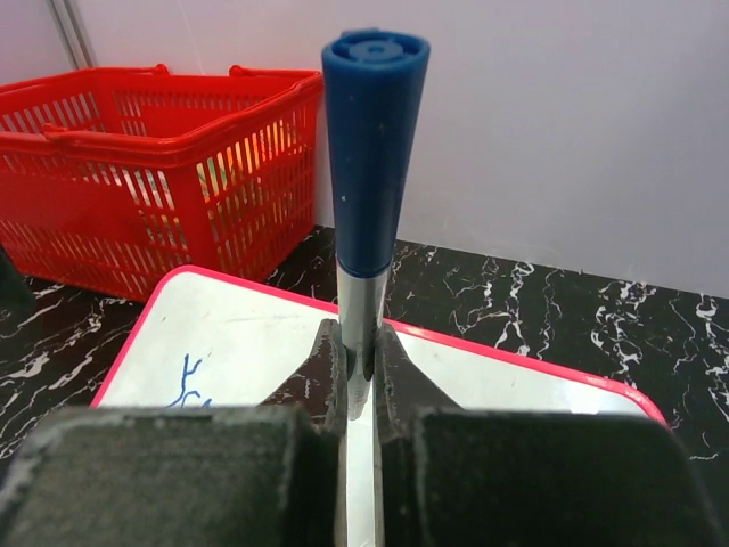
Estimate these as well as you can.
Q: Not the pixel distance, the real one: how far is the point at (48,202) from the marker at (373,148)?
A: 58.5 cm
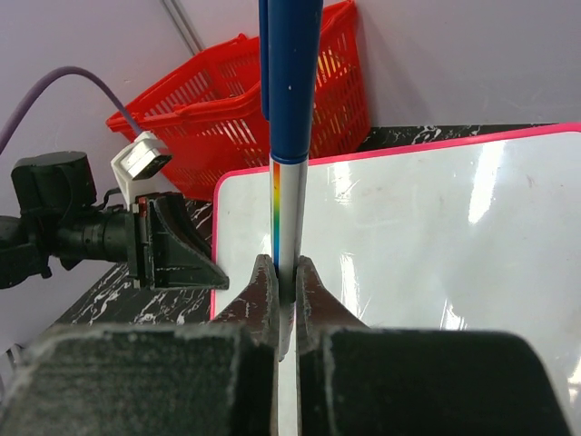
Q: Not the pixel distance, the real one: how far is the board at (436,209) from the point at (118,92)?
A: 75.2 cm
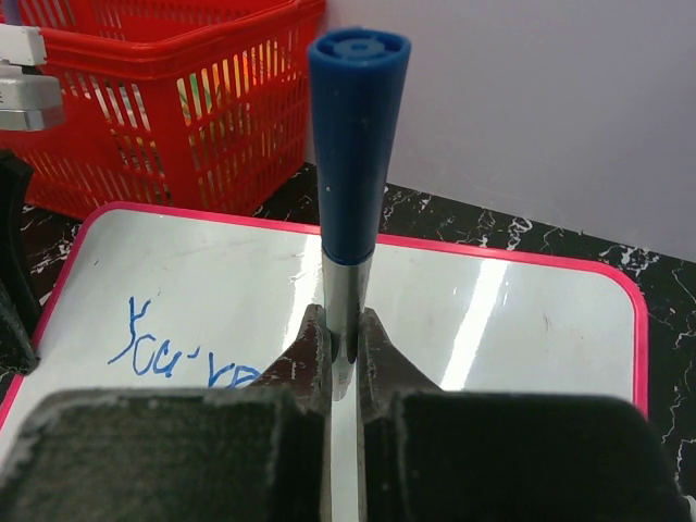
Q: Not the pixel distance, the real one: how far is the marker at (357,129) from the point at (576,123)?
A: 52.3 cm
